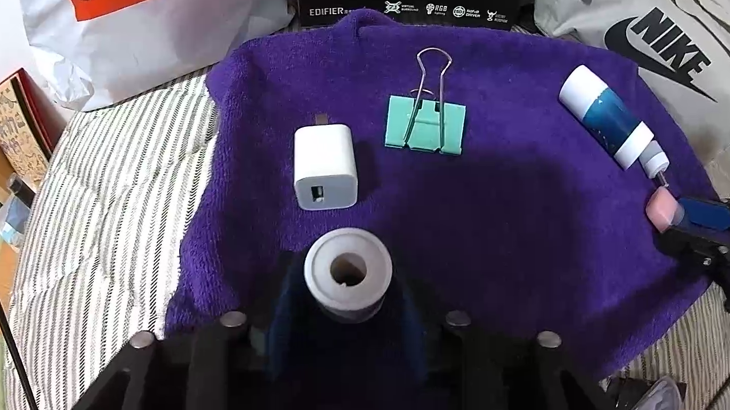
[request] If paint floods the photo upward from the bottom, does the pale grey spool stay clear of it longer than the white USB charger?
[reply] no
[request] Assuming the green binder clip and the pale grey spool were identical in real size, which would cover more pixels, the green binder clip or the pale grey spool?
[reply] the pale grey spool
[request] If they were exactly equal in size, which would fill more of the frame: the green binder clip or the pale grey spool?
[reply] the pale grey spool
